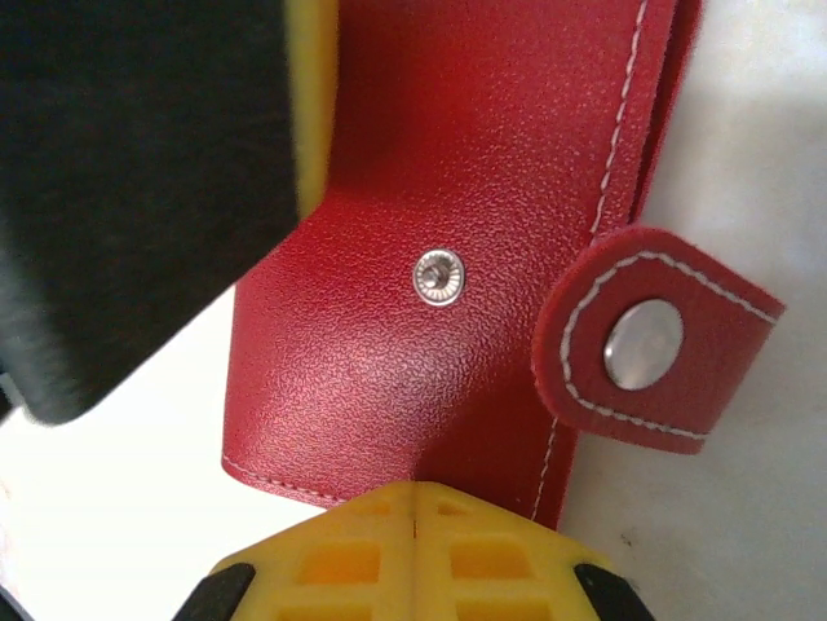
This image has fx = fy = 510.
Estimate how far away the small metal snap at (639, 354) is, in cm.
5.8
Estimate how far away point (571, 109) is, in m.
0.072
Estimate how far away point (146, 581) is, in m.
0.171
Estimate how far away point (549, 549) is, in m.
0.067
